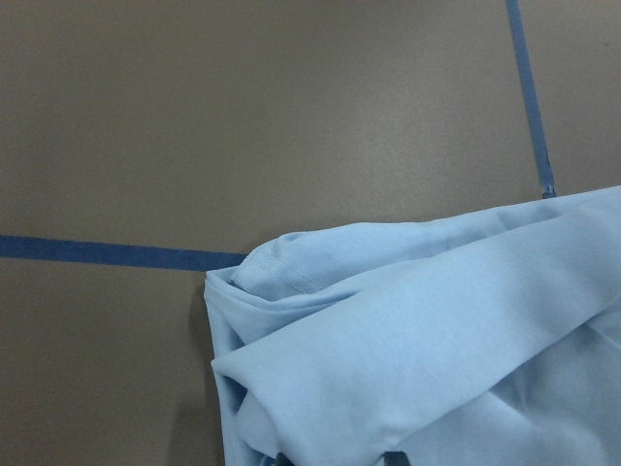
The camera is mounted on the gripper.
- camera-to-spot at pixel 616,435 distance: 215 millimetres
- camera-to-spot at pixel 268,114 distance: 248 millimetres
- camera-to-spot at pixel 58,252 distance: 202 millimetres
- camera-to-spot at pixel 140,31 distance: 250 millimetres
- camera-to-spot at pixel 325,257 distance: 208 millimetres
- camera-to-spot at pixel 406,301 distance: 192 millimetres
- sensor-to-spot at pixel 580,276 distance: 219 millimetres
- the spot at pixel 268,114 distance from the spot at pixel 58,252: 125 millimetres
